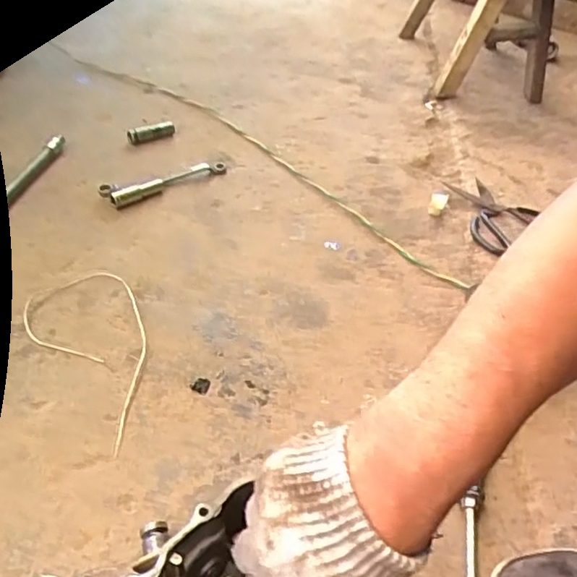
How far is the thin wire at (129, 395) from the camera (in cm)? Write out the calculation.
Endpoints: (25, 301), (123, 440)
Actual span ≈ 17.9 cm
Span in the image = √((123 - 25)² + (440 - 301)²) = 170 px
Focal length ≈ 570 px
Depth = focal length · actual span / span in the image = 570 · 17.9 / 170 = 60.0 cm
